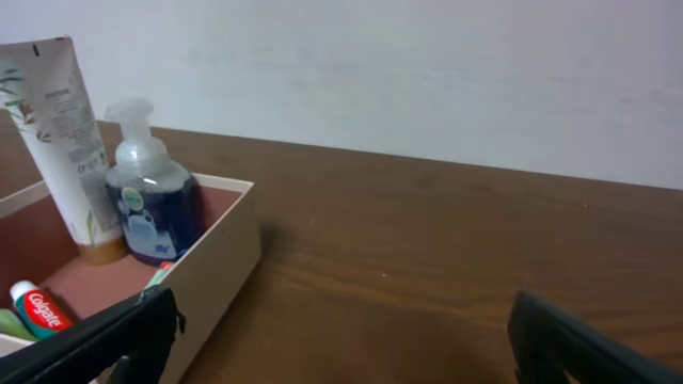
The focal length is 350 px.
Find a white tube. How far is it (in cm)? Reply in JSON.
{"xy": [44, 95], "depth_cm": 27.6}
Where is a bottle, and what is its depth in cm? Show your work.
Pixel: (151, 182)
Edge pixels: (109, 195), (184, 167)
Span in the image = √((184 - 109)² + (195 - 167)²) = 80 px
Physical span ≈ 6.9 cm
Distance = focal length × physical span / span in the image = 350 × 6.9 / 80 = 30.2 cm
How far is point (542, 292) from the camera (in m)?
0.34
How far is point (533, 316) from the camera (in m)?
0.08
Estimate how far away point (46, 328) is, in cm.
26.3
